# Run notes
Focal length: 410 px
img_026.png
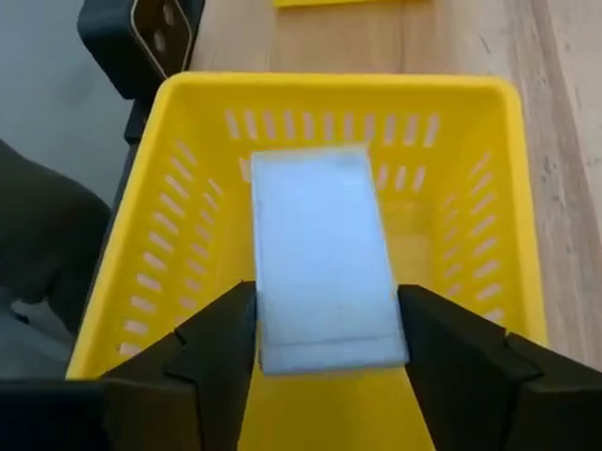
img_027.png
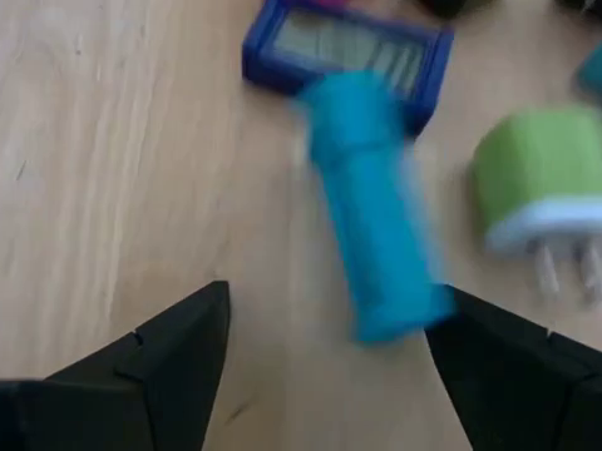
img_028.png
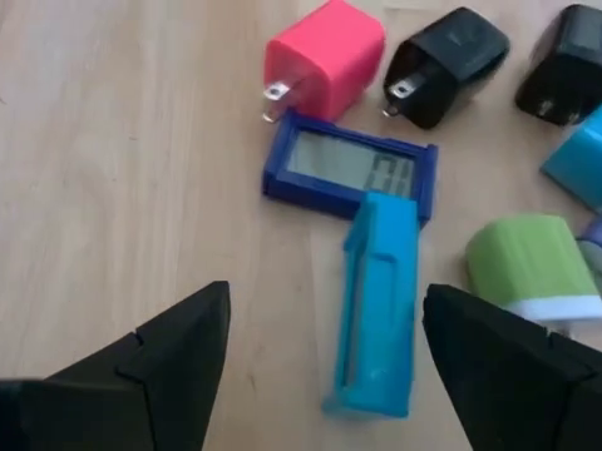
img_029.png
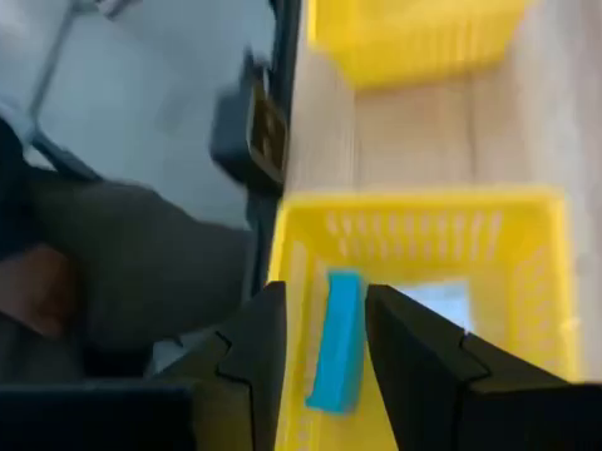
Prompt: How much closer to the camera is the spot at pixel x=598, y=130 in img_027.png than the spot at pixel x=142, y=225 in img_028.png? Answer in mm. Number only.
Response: 39

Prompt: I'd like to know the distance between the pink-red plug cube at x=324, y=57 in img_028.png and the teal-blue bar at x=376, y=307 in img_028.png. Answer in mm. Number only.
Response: 94

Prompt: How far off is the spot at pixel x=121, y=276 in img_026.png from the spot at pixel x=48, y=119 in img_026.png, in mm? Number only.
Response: 1358

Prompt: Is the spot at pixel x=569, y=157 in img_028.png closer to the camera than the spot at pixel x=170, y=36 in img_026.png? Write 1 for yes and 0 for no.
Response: 1

